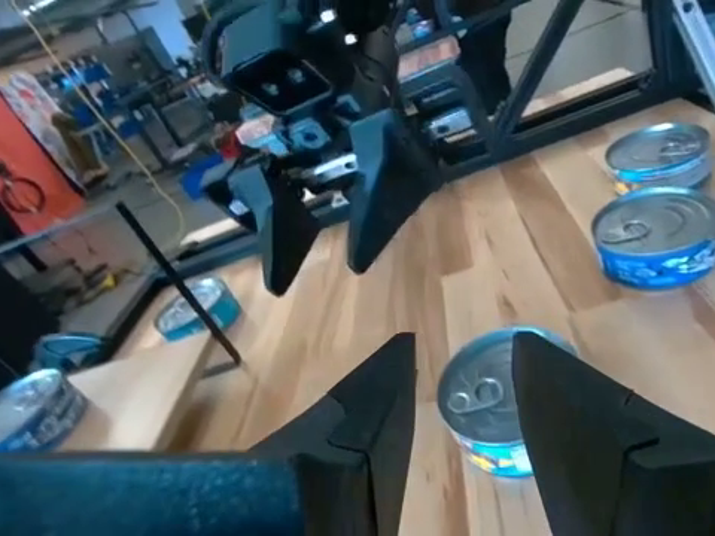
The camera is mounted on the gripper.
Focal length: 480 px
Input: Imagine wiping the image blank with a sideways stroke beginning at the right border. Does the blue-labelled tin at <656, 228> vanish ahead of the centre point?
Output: yes
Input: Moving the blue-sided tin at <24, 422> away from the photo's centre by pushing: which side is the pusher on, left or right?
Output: right
